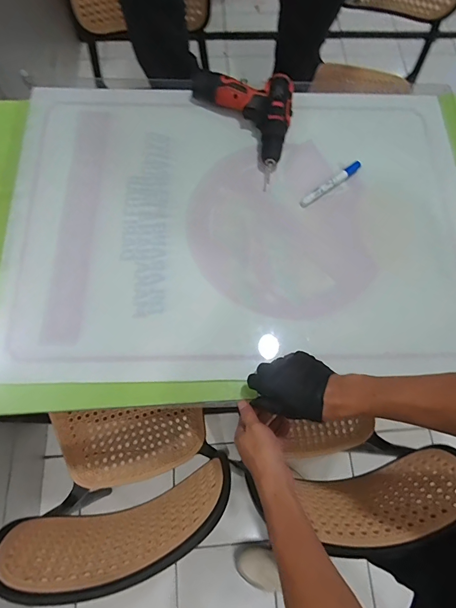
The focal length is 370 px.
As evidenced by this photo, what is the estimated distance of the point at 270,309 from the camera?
2.023 feet

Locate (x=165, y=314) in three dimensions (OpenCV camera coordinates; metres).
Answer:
(-0.103, 0.017, 0.601)

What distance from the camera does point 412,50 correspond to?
1.754 meters

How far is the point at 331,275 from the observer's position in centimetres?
64.3

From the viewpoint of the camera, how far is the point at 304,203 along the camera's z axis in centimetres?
67.3

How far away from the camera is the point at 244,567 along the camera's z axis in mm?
1083

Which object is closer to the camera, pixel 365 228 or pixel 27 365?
pixel 27 365

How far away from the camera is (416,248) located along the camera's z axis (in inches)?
26.06

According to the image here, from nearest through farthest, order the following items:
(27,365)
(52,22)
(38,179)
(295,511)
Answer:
(295,511) → (27,365) → (38,179) → (52,22)

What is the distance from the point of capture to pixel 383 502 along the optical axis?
0.607 metres

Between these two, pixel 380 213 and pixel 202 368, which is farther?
pixel 380 213

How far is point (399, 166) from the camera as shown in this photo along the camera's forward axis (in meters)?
0.709

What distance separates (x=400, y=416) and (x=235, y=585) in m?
1.046

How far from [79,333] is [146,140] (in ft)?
1.291

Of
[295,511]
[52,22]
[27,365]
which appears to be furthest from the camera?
[52,22]

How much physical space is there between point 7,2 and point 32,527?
1.788 m

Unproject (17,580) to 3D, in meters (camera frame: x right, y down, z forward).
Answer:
(-0.284, 0.374, 0.497)

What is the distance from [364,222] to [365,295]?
14.2 centimetres

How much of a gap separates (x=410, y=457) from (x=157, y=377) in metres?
0.499

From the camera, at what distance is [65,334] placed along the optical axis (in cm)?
58.6

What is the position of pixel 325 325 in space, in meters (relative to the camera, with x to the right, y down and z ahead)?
(0.164, 0.036, 0.618)

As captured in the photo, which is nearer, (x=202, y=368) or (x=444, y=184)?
(x=202, y=368)

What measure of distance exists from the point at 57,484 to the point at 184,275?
0.983 m
